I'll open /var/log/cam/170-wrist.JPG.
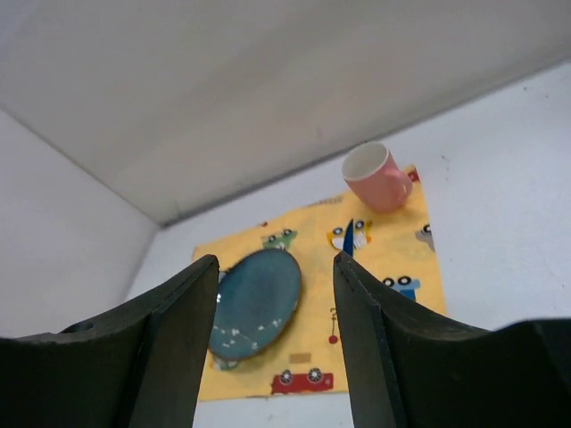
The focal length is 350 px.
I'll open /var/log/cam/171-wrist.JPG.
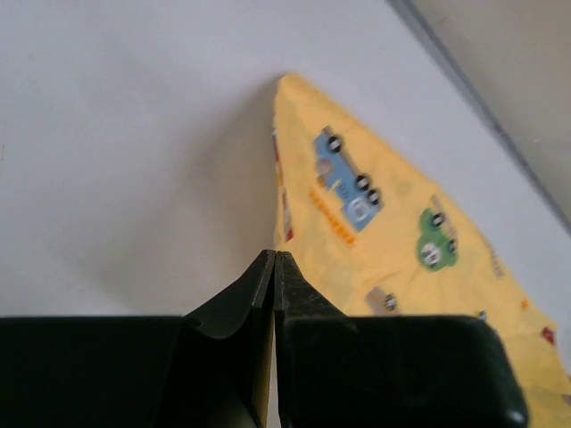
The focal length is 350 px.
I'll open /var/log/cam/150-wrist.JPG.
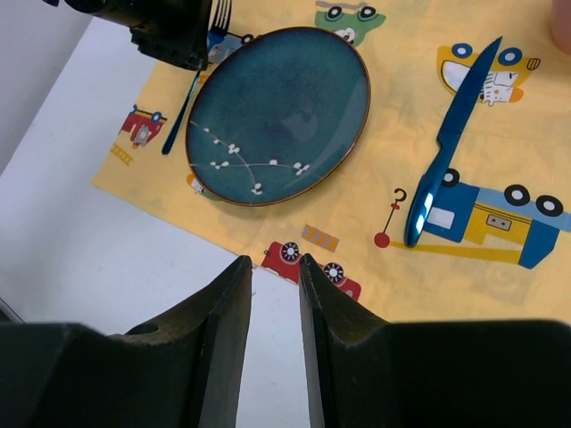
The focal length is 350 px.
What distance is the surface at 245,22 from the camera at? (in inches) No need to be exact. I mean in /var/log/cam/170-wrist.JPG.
25

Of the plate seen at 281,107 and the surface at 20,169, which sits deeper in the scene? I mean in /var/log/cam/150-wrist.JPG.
surface at 20,169

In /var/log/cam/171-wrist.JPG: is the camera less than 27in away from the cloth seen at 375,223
Yep.

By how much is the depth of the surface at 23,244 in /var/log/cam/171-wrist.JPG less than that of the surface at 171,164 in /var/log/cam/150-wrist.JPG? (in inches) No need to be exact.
7

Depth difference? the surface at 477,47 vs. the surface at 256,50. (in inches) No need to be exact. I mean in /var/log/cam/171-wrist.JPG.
4

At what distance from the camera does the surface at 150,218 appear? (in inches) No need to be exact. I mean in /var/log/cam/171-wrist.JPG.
12

